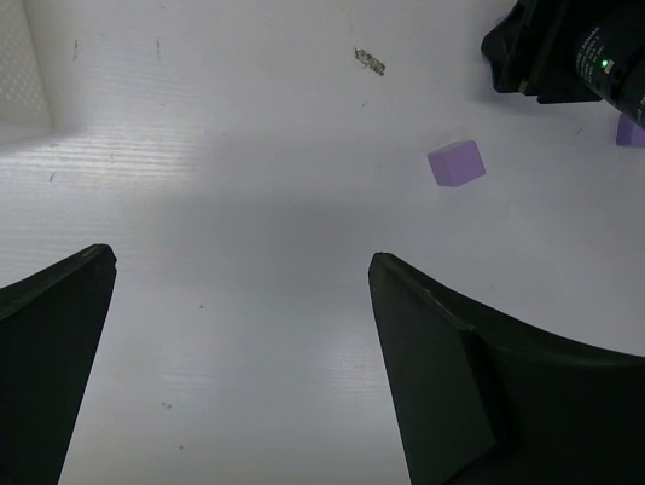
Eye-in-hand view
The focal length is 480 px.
I'd like to know the width of the light purple cube located at 458,165.
a: 38 mm
b: 64 mm

a: 38 mm

Determine the distance from the small dark scrap located at 361,55 to the light purple cube located at 458,165.
a: 205 mm
b: 121 mm

b: 121 mm

Camera distance of the light purple cube located at 458,165?
a: 230 mm
b: 382 mm

b: 382 mm

Along the viewing direction, how far away is the purple block located at 629,134?
a: 871 mm
b: 203 mm
c: 420 mm

c: 420 mm

Please tell me the depth of the small dark scrap located at 361,55 as seen from the camera.
a: 397 mm
b: 661 mm

a: 397 mm

